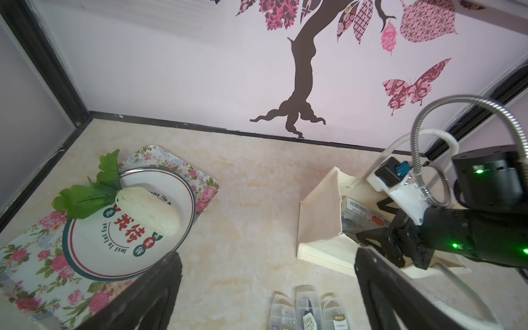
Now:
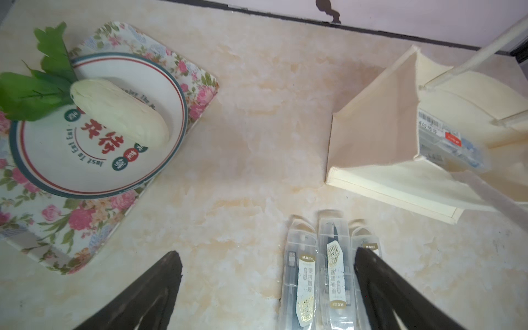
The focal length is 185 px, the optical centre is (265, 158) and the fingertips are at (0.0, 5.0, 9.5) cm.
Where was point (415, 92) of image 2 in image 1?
[338, 193]
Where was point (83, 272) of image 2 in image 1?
out of view
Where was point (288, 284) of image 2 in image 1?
out of view
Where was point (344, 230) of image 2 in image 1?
[317, 302]
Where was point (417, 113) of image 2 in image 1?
[341, 206]
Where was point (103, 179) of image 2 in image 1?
[124, 264]
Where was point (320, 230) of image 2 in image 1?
[297, 304]
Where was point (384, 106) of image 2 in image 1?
[327, 202]
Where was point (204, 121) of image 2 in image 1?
[207, 213]
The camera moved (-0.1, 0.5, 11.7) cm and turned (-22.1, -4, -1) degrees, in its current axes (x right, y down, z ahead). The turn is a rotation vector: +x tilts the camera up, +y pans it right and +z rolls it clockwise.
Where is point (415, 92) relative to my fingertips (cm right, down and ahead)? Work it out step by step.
Same point in image 1: (338, 193)
Lens distortion: small
Corrected for the turn = (338, 193) rotated by (22.1, 4, 1) degrees = (354, 122)
Disparity in x = 354 - 415 = -61 px
Pixels from centre = 354 - 265 = 89 px
Depth = (focal length * move right - pixels from centre * move ahead) / disparity = (185 * (-0.1) - 89 * 11.7) / (-61) = (-18.5 - 1041.3) / (-61) = -1059.8 / (-61) = 17.4 cm
Right of the camera: about 14.1 cm
Down from the camera: about -5.8 cm
Offset = (right, down, depth) - fingertips = (14.1, -5.8, 17.4) - (0.0, 5.0, 9.5) = (14.1, -10.8, 7.9) cm
Between the fingers? no
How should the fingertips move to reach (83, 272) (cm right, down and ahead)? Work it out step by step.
Same point in image 1: out of view, so can't triangulate
Estimated depth: about 21.2 cm
Right of the camera: about -21.0 cm
Down from the camera: about 12.4 cm
Offset = (right, down, depth) - fingertips = (-21.0, 12.4, 21.2) - (0.0, 5.0, 9.5) = (-21.0, 7.4, 11.7) cm
Between the fingers? no
